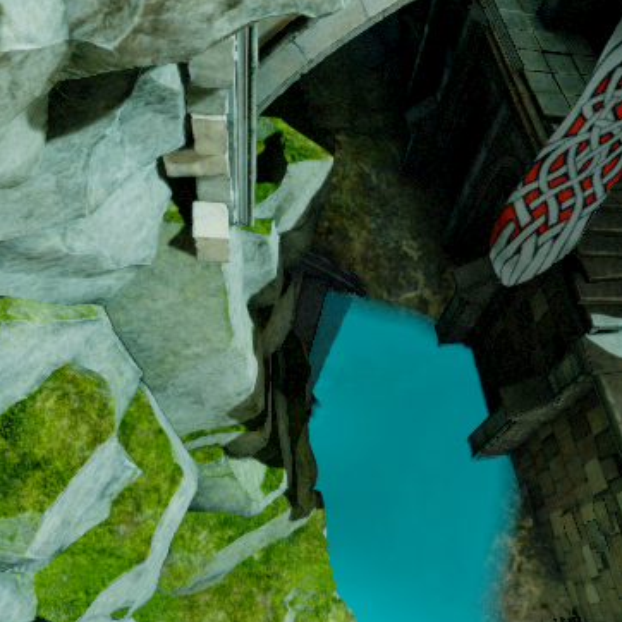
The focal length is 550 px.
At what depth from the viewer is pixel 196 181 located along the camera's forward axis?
20.1 feet

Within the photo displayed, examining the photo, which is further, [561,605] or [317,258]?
[317,258]

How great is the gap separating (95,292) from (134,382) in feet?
4.90

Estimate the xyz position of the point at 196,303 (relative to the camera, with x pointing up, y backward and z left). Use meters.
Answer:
(0.08, -6.78, 1.28)

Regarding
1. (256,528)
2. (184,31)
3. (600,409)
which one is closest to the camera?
(184,31)

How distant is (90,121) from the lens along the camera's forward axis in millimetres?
4227

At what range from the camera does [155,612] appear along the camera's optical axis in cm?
900

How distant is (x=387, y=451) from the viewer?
14156 millimetres

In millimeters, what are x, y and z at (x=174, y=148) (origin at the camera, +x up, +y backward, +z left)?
(1502, -5446, 1213)

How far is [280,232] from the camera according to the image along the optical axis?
8001mm

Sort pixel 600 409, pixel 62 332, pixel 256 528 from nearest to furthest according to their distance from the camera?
pixel 62 332
pixel 256 528
pixel 600 409

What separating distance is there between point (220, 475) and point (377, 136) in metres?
13.5

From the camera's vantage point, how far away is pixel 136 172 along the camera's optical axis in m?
5.48

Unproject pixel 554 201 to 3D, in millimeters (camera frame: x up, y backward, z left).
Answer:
(1650, -7885, -3703)

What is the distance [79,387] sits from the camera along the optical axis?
5.83 meters

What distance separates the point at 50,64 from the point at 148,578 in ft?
22.4

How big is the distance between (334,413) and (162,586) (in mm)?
6530

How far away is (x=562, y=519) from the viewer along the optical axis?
11.3 metres

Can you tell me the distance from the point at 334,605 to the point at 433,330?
8.33 m

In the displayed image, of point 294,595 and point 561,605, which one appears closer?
point 294,595

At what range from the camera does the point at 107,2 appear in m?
2.82

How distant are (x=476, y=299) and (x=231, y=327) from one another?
8254 millimetres

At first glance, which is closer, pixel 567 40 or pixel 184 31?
pixel 184 31
